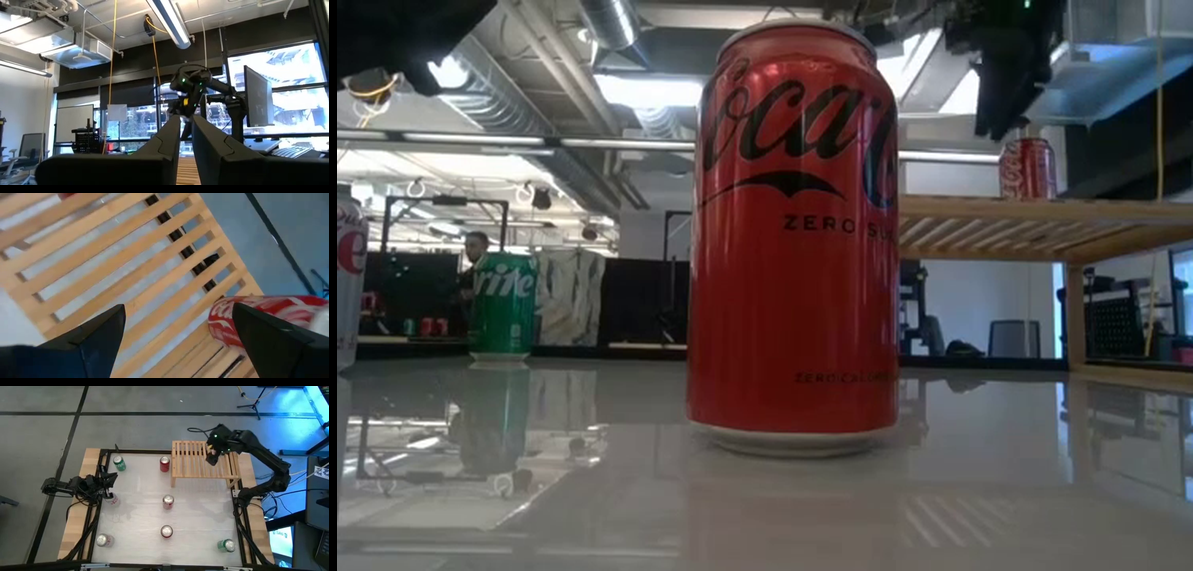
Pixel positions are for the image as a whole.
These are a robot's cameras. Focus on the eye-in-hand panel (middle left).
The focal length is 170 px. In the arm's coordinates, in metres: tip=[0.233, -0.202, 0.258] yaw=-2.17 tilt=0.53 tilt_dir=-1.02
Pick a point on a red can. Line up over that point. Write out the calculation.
Red can: pixel (290, 309)
Going straight down, the gripper lands at: (154, 309)
Gap right in the image: about 0.096 m
Gap up in the image: about 0.004 m
Image right, in the arm's axes = (cos(yaw), sin(yaw)) = (cos(-2.17), sin(-2.17)) = (-0.564, -0.826)
Image up, in the arm's axes = (-sin(yaw), cos(yaw)) = (0.826, -0.564)
Move = gap right * image right + gap up * image up = 0.096 * (-0.564, -0.826) + 0.004 * (0.826, -0.564) = (-0.051, -0.082) m
Target = tip + move = (0.233, -0.202) + (-0.051, -0.082) = (0.182, -0.284) m
Distance to move = sqrt((-0.051)^2 + (-0.082)^2) = 0.097 m
Lined up before the move (within 0.02 m)? 0.097 >= 0.02, so no
